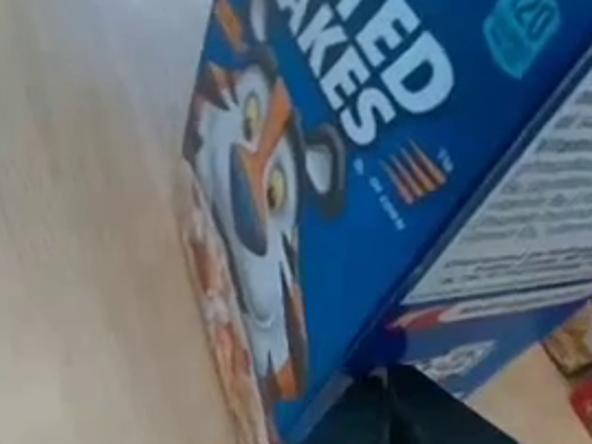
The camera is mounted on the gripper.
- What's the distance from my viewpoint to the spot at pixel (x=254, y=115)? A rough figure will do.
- The camera is 0.12m from the spot at pixel (x=254, y=115).
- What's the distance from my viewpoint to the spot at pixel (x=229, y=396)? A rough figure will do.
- The camera is 0.15m from the spot at pixel (x=229, y=396).
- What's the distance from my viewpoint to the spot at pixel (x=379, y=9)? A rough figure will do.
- The camera is 0.08m from the spot at pixel (x=379, y=9).
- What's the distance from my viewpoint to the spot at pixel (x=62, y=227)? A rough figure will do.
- The camera is 0.17m from the spot at pixel (x=62, y=227).
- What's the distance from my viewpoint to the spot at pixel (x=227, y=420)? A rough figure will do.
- The camera is 0.15m from the spot at pixel (x=227, y=420).
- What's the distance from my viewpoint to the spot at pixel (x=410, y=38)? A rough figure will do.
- The camera is 0.08m from the spot at pixel (x=410, y=38).
